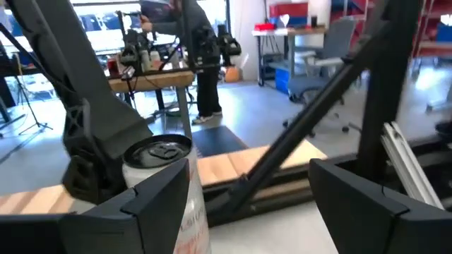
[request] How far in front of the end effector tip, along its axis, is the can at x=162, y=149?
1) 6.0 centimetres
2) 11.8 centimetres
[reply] 1) 6.0 centimetres
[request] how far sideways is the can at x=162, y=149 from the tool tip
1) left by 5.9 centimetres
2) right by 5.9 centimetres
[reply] 1) left by 5.9 centimetres
